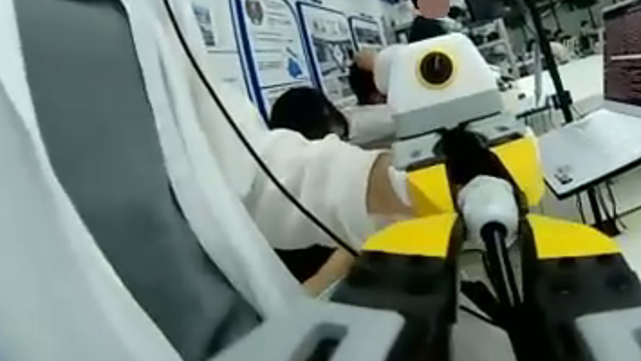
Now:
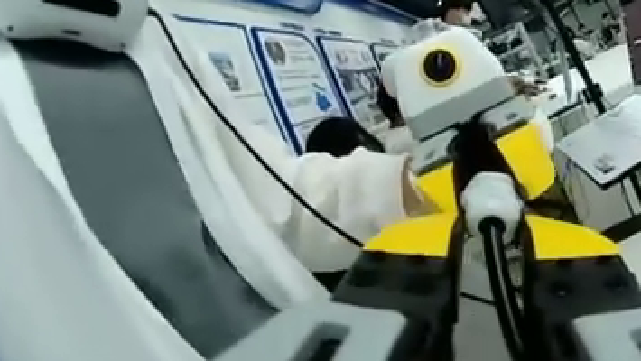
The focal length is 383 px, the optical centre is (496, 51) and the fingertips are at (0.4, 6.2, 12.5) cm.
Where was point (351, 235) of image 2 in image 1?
[314, 215]
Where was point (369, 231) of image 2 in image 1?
[327, 212]
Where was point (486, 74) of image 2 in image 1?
[482, 85]
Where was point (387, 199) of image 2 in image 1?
[350, 183]
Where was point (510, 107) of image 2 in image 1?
[502, 120]
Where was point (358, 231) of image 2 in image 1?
[321, 212]
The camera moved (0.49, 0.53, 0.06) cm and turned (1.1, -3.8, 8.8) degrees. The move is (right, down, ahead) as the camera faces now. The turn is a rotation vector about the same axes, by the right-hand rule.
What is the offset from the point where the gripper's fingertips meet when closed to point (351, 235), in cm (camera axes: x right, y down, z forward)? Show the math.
Same point in image 1: (314, 215)
Lens distortion: too large to triangulate
Depth: about 31.9 cm
Right of the camera: about -14.0 cm
Down from the camera: about 17.7 cm
From the fingertips = (right, down, depth) - fingertips = (-14.0, 17.7, 31.9) - (0.4, 6.2, 12.5) = (-14.4, 11.5, 19.4) cm
Between the fingers? no
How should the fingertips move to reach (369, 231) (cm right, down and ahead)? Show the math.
Same point in image 1: (327, 212)
Lens distortion: too large to triangulate
Depth: about 32.2 cm
Right of the camera: about -12.1 cm
Down from the camera: about 17.2 cm
From the fingertips = (right, down, depth) - fingertips = (-12.1, 17.2, 32.2) - (0.4, 6.2, 12.5) = (-12.5, 11.0, 19.7) cm
Between the fingers? no
